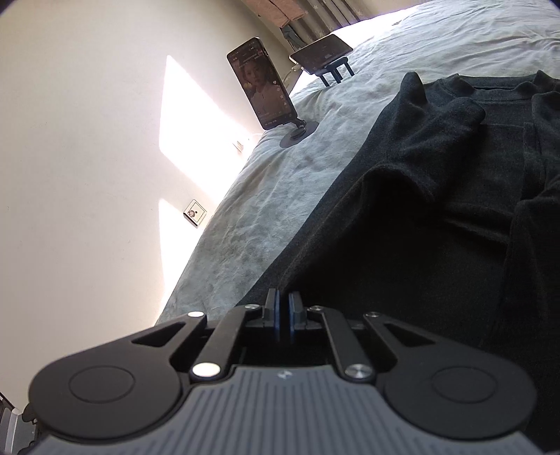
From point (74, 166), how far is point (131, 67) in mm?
569

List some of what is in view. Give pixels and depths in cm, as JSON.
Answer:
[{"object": "stand", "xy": [332, 68], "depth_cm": 51.7}, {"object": "garment", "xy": [438, 210], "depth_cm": 16.6}]

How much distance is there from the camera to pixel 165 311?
1.060 feet

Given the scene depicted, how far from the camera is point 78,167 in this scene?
711 millimetres

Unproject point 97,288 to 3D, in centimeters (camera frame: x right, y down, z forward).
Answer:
(-64.9, 19.8, 72.7)

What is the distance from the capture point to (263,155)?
0.47m

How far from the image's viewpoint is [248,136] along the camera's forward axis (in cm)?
142.9

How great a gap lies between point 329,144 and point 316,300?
0.822 ft

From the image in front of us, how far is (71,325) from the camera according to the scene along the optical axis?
2.037ft

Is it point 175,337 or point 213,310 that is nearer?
point 175,337

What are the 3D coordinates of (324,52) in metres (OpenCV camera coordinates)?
(0.102, -0.440, 0.521)

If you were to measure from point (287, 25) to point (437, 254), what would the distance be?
225.6 cm

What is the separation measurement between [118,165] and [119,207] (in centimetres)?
17.1

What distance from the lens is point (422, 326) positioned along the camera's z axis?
0.446ft

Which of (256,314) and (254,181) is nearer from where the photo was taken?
(256,314)

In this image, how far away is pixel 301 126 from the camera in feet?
1.56

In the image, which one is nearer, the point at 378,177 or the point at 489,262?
the point at 489,262

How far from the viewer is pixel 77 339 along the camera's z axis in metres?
0.63
